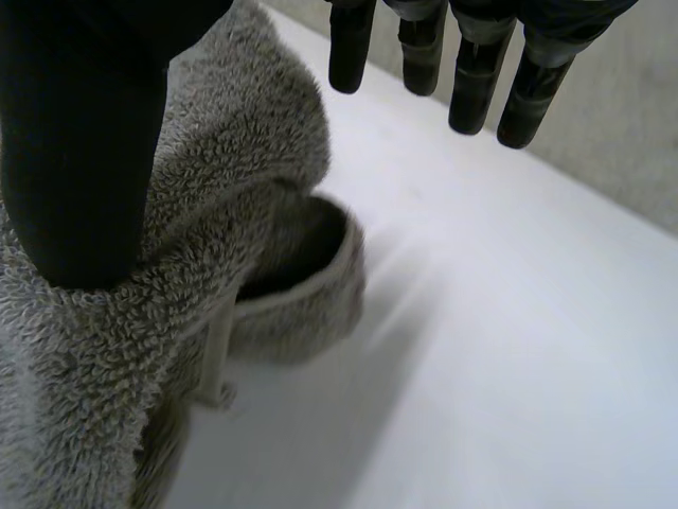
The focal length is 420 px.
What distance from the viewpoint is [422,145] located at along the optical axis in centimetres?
49.4

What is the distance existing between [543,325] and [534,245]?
122 millimetres

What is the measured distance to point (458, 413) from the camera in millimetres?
222

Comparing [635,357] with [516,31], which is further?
[516,31]

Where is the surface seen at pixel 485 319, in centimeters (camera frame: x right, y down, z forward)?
(10.3, 4.7, 28.6)

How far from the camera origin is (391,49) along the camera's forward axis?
2.255 ft

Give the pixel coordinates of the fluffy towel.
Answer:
[255,171]

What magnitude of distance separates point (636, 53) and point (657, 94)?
6.1 cm

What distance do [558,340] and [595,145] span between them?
1.404 ft

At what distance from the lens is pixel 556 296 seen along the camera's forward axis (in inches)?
13.57

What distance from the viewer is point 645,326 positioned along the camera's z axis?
35.9 centimetres

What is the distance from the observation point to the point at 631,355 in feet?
1.033

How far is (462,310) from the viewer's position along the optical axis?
0.286 m

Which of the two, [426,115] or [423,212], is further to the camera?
[426,115]

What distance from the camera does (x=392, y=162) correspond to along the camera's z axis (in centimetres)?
42.6

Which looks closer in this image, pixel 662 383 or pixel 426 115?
pixel 662 383

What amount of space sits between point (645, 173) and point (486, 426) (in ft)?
1.781

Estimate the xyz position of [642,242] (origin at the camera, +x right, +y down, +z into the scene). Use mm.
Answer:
(394, -11, 530)
